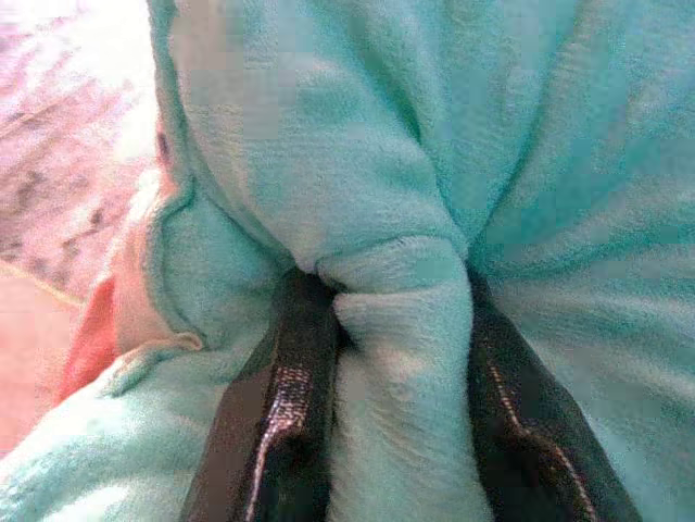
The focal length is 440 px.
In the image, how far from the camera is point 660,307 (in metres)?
0.080

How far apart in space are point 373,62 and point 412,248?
0.101 feet

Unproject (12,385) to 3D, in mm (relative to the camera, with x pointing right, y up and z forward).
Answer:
(-318, -118, 410)

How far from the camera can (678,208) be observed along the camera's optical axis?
80 mm

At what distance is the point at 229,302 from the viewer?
101 mm

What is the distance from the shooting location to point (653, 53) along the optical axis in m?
0.071

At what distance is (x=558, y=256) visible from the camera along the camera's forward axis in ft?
0.289

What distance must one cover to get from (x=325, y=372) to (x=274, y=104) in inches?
1.66

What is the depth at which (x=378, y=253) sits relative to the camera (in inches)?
2.72

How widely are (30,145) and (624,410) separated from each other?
656mm

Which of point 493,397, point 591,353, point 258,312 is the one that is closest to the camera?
point 493,397

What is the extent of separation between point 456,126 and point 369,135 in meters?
0.017

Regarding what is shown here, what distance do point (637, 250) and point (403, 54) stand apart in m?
0.056

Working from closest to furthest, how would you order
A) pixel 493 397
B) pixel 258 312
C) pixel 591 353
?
pixel 493 397, pixel 591 353, pixel 258 312

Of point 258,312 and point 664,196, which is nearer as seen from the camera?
point 664,196

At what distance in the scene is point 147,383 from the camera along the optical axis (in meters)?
0.093

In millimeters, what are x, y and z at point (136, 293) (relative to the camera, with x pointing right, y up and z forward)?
(-51, -8, 104)

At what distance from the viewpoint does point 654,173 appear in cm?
7.9

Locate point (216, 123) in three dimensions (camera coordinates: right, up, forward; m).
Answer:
(-0.023, 0.023, 0.075)

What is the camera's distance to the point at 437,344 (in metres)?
0.064

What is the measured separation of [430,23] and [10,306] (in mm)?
521

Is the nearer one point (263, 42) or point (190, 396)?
point (263, 42)

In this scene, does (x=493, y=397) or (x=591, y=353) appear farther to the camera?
(x=591, y=353)
